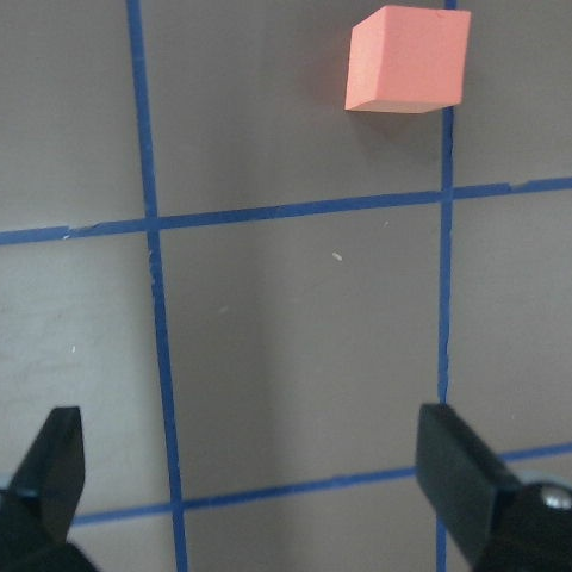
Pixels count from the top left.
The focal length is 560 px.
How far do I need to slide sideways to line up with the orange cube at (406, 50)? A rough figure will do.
Approximately 5 inches right.
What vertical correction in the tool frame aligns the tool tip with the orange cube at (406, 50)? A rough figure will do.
Move 6 inches up.
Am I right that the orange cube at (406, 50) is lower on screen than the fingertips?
No.
